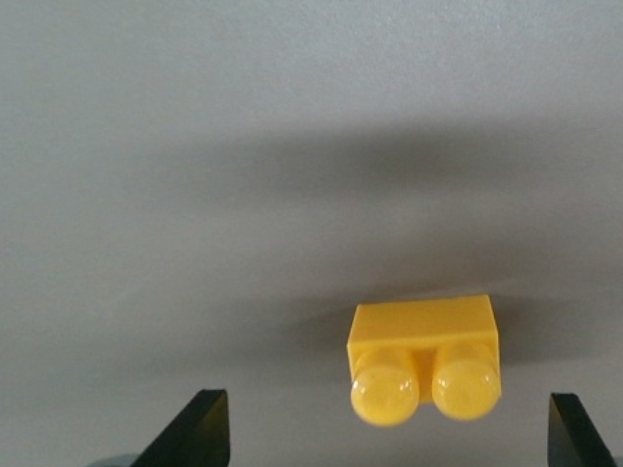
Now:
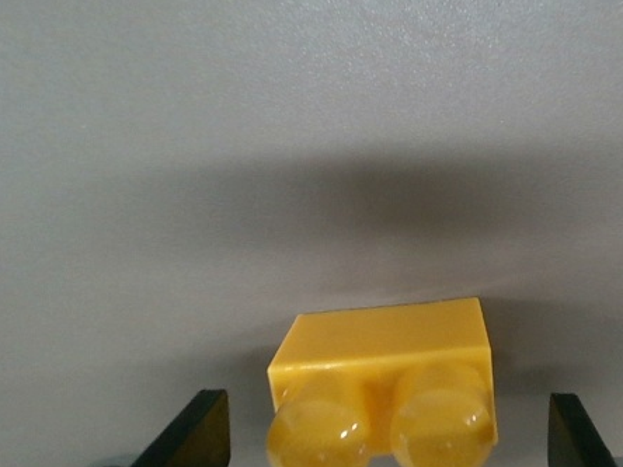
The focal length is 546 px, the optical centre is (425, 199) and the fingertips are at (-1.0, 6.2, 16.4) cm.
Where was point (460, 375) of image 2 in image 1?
[477, 349]
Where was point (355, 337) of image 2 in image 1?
[402, 322]
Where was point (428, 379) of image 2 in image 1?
[456, 352]
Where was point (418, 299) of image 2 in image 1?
[444, 295]
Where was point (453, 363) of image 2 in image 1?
[472, 342]
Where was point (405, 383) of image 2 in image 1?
[440, 354]
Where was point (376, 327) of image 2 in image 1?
[416, 316]
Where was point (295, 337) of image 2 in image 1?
[360, 321]
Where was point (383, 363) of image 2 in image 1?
[424, 341]
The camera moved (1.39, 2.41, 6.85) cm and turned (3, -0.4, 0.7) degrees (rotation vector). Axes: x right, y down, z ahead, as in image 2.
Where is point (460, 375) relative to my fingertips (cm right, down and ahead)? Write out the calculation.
Match in image 1: (477, 349)
Lens distortion: small
With the camera's turn undone = (477, 349) rotated by (-3, 0.4, -0.7) degrees = (484, 380)
Parallax in x = 484 - 460 = 24 px
Pixels from centre = 484 - 425 = 59 px
Depth = (focal length * move right - pixels from centre * move ahead) / parallax = (546 * 1.39 - 59 * 6.85) / 24 = (758.94 - 404.15) / 24 = 354.79 / 24 = 14.8 cm
Right of the camera = (x - centre x) * depth / focal length = (460 - 425) * 14.8 / 546 = 0.9 cm
Down from the camera = (y - centre y) * depth / focal length = (375 - 199) * 14.8 / 546 = 4.8 cm
From the fingertips = (right, down, depth) - fingertips = (0.9, 4.8, 14.8) - (-1.0, 6.2, 16.4) = (1.9, -1.4, -1.6) cm
Between the fingers? maybe
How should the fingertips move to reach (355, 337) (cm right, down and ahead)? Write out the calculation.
Match in image 1: (402, 322)
Lens distortion: small
With the camera's turn undone = (402, 322) rotated by (-3, 0.4, -0.7) degrees = (407, 353)
Parallax in x = 407 - 355 = 52 px
Pixels from centre = 407 - 425 = -18 px
Depth = (focal length * move right - pixels from centre * move ahead) / parallax = (546 * 1.39 - (-18) * 6.85) / 52 = (758.94 - (-123.3)) / 52 = 882.24 / 52 = 17.0 cm
Right of the camera = (x - centre x) * depth / focal length = (355 - 425) * 17.0 / 546 = -2.2 cm
Down from the camera = (y - centre y) * depth / focal length = (337 - 199) * 17.0 / 546 = 4.3 cm
From the fingertips = (right, down, depth) - fingertips = (-2.2, 4.3, 17.0) - (-1.0, 6.2, 16.4) = (-1.2, -1.9, 0.6) cm
Between the fingers? no
